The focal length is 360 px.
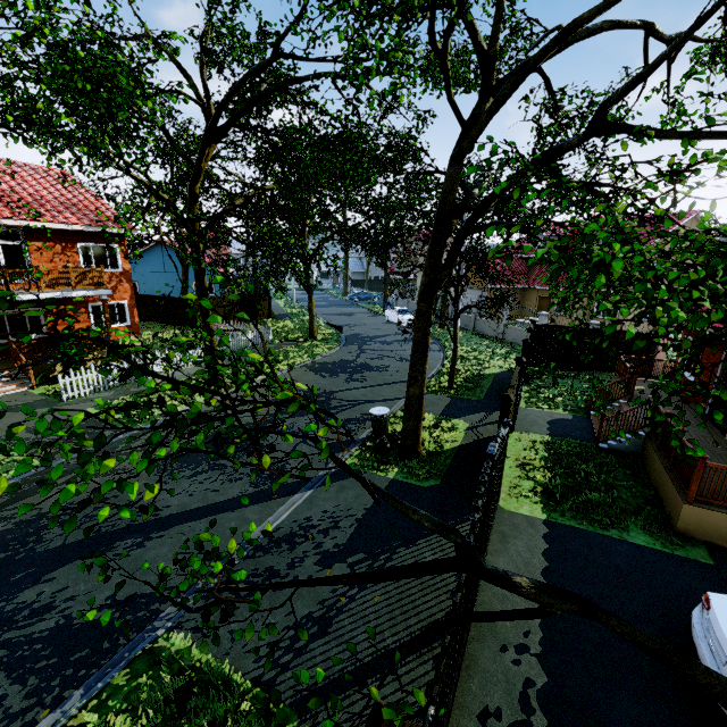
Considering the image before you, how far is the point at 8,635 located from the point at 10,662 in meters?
0.54

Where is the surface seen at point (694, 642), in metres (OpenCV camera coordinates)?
(4.60, 3.87, 5.05)

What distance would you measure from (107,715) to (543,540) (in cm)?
750

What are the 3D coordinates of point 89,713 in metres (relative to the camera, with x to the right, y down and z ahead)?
(-3.41, 4.36, 4.52)

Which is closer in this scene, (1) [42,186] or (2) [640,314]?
(2) [640,314]

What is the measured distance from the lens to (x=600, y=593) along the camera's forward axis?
618 cm

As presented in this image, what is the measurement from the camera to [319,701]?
54.7 inches

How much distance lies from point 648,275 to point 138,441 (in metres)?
13.1

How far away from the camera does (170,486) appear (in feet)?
30.0

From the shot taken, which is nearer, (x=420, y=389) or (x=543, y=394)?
(x=420, y=389)

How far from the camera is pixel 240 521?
8000mm

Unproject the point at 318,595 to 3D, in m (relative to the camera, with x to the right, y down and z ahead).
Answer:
(-0.76, 3.94, 6.17)

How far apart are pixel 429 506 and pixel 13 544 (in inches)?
338

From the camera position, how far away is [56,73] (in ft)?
23.9

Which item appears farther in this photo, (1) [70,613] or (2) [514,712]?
(1) [70,613]

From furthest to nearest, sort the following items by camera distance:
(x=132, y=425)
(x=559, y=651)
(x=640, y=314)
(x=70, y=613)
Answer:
(x=132, y=425) > (x=70, y=613) > (x=559, y=651) > (x=640, y=314)

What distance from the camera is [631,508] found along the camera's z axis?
8.38 m

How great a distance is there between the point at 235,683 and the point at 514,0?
53.0ft

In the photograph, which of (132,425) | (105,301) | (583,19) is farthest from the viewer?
(105,301)

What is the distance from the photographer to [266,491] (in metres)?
9.06

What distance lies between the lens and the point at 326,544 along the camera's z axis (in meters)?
7.31

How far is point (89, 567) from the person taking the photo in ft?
5.82

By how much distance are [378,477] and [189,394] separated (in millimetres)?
8554
